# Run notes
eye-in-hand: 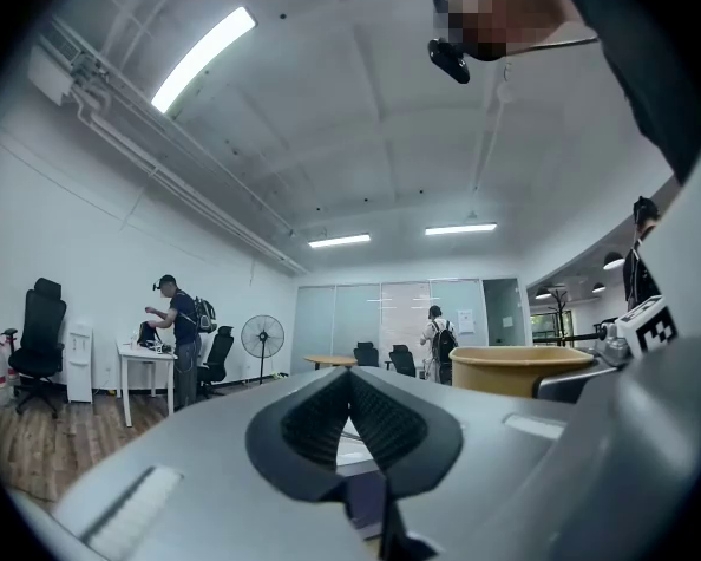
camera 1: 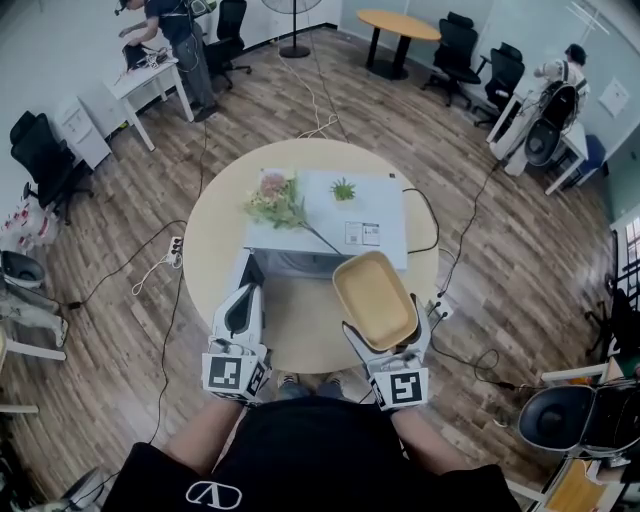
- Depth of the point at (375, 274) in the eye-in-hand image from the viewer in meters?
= 4.31
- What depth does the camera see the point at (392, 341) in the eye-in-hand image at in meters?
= 3.69
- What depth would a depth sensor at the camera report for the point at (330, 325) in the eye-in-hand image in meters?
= 4.25
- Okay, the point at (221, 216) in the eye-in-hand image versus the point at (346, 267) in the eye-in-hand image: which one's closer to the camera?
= point at (221, 216) in the eye-in-hand image
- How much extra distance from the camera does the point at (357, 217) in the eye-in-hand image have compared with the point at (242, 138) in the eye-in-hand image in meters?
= 1.53
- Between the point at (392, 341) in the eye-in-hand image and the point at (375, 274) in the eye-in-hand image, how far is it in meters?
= 1.64
